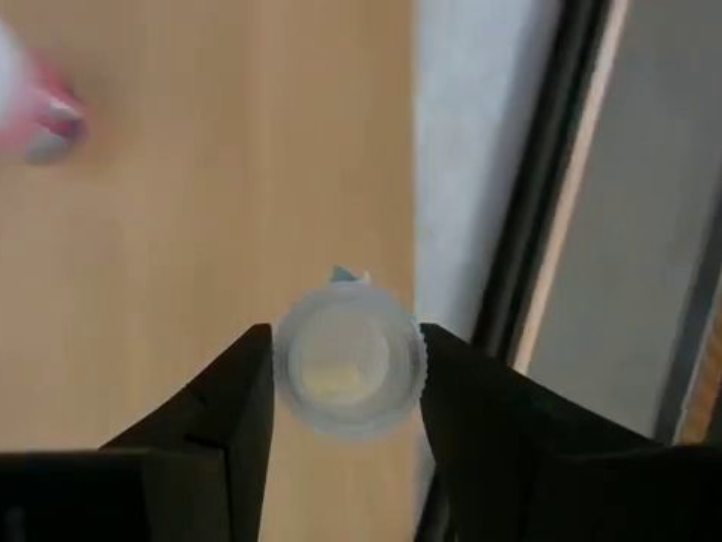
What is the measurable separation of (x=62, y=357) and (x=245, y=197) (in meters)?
0.102

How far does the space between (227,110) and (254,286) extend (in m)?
0.076

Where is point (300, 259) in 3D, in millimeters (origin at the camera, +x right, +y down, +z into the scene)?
(-28, -5, 219)

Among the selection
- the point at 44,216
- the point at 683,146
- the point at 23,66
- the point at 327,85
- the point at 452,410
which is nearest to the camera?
the point at 452,410

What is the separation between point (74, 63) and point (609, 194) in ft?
0.994

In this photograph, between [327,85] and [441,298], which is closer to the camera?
[327,85]

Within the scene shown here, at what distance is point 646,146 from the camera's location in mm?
325

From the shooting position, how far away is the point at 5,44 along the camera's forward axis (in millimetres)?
123

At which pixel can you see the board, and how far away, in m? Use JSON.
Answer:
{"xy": [181, 226], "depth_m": 0.202}

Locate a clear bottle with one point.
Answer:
(348, 362)

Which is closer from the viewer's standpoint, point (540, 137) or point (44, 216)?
point (44, 216)

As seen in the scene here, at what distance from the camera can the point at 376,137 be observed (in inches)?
8.78

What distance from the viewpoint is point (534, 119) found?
296mm

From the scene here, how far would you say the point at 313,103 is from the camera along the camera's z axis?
21.3 cm

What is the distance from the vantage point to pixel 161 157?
0.197 m

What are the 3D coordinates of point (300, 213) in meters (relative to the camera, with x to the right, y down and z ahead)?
(-0.028, -0.026, 0.217)

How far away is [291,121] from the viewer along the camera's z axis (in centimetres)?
21.1

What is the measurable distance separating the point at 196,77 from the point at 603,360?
29.5 centimetres

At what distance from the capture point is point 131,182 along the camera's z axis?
194 millimetres

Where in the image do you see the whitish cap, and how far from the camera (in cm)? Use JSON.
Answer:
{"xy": [301, 362], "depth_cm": 10.2}
